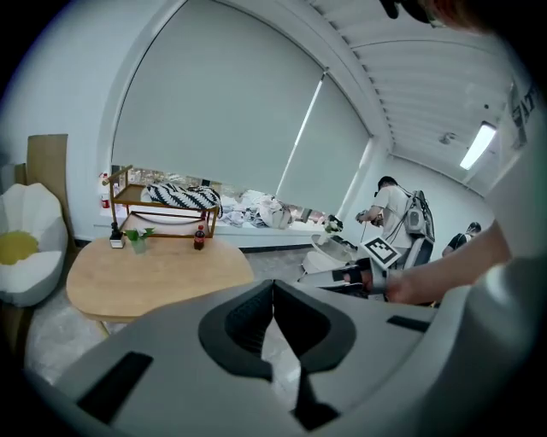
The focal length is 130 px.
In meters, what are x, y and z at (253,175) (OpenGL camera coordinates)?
(-0.204, 0.425, -1.282)

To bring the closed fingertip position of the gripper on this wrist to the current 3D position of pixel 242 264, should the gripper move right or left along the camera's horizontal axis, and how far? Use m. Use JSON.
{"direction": "left", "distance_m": 0.193}

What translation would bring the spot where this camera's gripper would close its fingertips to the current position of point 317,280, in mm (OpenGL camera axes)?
(64, -51, -82)

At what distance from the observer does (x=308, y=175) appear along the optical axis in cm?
165.8

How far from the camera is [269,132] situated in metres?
1.13

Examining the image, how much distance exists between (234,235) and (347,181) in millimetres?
2191

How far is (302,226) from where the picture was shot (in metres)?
1.94

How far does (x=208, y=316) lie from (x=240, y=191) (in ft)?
5.24

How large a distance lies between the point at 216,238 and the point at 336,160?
193.6cm

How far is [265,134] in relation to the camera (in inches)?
44.17

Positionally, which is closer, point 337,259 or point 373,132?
point 337,259

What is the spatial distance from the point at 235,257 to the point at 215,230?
48.2cm

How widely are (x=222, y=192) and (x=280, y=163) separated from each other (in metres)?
0.75

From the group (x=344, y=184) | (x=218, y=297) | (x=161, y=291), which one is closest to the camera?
(x=218, y=297)

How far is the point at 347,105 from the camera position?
136.0 centimetres

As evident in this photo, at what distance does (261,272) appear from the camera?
1315 mm

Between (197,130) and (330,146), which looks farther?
(330,146)

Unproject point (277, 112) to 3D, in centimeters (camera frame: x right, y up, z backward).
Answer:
(3.9, 101.7, -105.3)

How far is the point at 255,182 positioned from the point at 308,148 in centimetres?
78.3

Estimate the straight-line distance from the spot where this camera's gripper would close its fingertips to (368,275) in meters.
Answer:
0.18

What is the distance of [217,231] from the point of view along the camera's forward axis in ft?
3.75

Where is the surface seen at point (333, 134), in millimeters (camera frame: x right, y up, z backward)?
(833, 1139, -1511)

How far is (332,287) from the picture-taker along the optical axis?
0.18m

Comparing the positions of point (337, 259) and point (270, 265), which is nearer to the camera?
point (337, 259)

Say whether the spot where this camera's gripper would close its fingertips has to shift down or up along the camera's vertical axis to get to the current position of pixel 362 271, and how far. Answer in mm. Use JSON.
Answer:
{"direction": "down", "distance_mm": 43}

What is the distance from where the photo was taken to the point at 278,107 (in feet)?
3.37

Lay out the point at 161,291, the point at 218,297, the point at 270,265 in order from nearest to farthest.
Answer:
the point at 218,297 → the point at 161,291 → the point at 270,265
